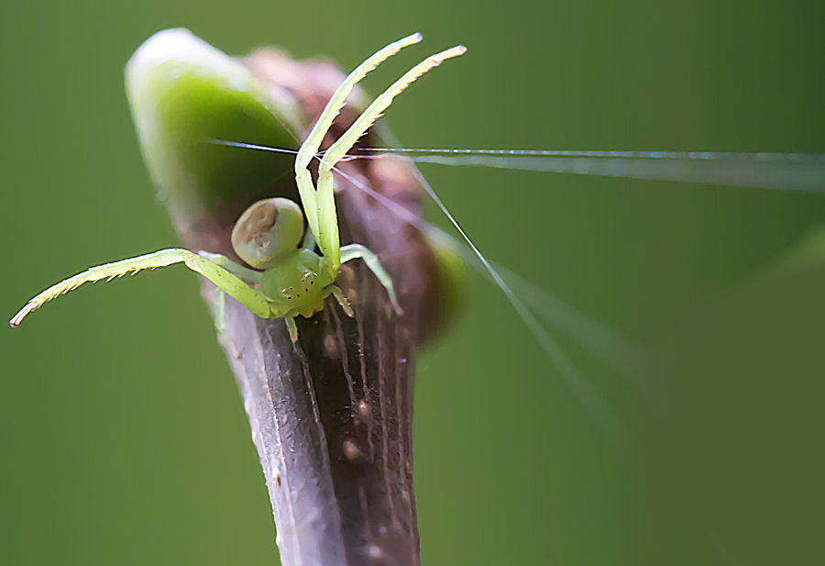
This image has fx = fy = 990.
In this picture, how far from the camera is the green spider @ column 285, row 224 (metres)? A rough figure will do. approximately 0.03 m
